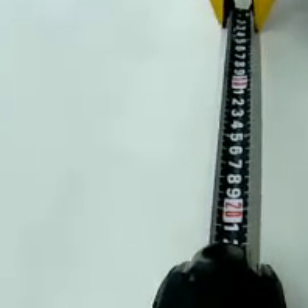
Tell me the distance from the camera to the spot at x=78, y=112. [millimetres] Reply in plain English.
=> The spot at x=78, y=112 is at a depth of 266 millimetres.
Pick the farther one: the blade at x=235, y=133 or the spot at x=147, y=65. Reply in plain English.
=> Seen from the camera, of the blade at x=235, y=133 and the spot at x=147, y=65 the further one is the spot at x=147, y=65.
Distance of the spot at x=89, y=61 from the lens? [millimetres] Reply in plain English.
=> The spot at x=89, y=61 sits 305 millimetres from the camera.
